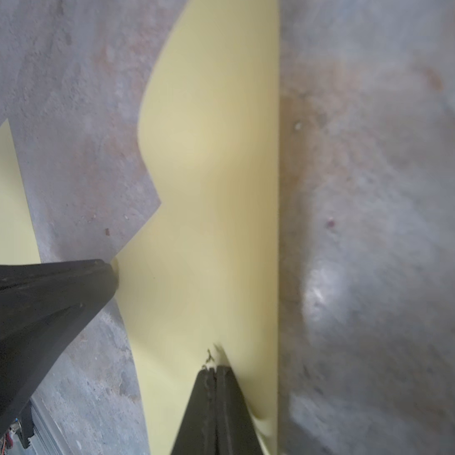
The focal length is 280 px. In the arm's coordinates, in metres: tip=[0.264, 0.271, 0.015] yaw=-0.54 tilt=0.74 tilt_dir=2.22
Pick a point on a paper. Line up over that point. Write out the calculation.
Paper: pixel (197, 263)
Going straight down, the gripper lands at: (225, 371)
Error right in the image ≈ -0.011 m
Error up in the image ≈ 0.036 m
Image right, in the arm's axes = (cos(yaw), sin(yaw)) = (cos(-0.54), sin(-0.54)) = (0.858, -0.514)
Image up, in the arm's axes = (-sin(yaw), cos(yaw)) = (0.514, 0.858)
Move = error right · image right + error up · image up = -0.011 · (0.858, -0.514) + 0.036 · (0.514, 0.858) = (0.009, 0.037) m
Target = tip + move = (0.264, 0.271) + (0.009, 0.037) = (0.273, 0.308) m
Length of the move = √(0.009² + 0.037²) = 0.038 m
Lined up to begin with (within 0.02 m)? 0.038 ≥ 0.02, so no
